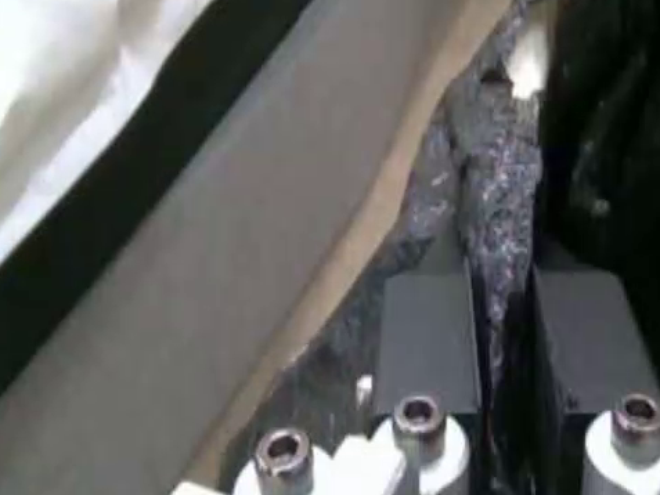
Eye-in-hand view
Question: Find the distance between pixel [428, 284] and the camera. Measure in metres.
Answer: Roughly 0.114 metres.

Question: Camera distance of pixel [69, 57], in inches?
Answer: Roughly 17.1 inches.

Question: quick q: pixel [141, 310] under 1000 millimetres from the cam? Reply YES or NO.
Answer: YES.

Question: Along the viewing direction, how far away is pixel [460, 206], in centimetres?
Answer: Roughly 12.6 centimetres.

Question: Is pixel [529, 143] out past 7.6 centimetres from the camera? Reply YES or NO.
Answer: YES.

